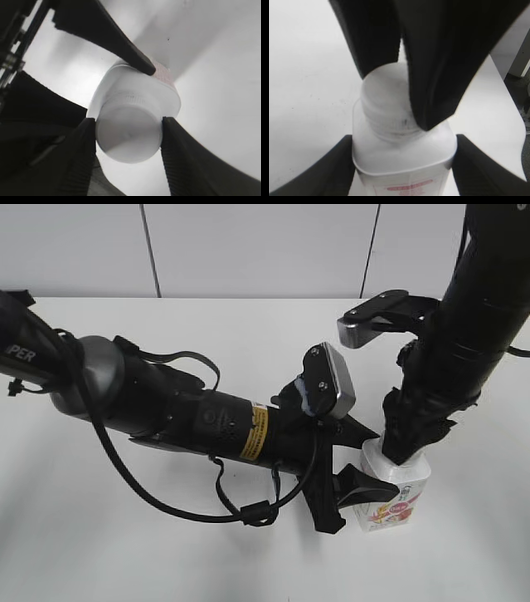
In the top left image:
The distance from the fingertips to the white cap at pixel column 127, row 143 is 0.3 inches.
